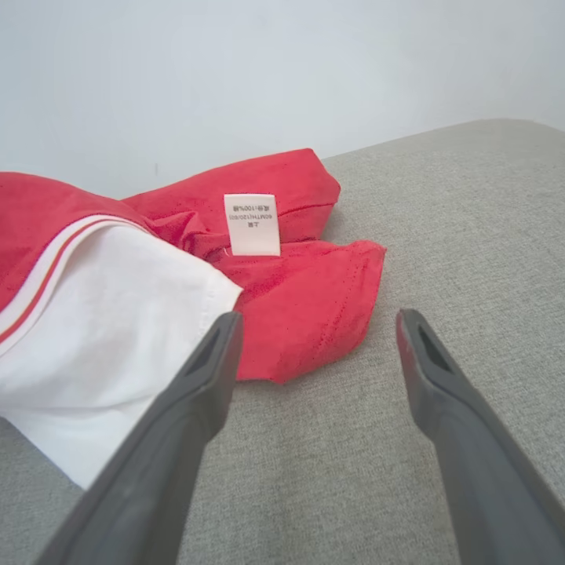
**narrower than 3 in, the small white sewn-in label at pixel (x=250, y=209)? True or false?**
True.

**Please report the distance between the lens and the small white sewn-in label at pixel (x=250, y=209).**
Roughly 20.8 cm.

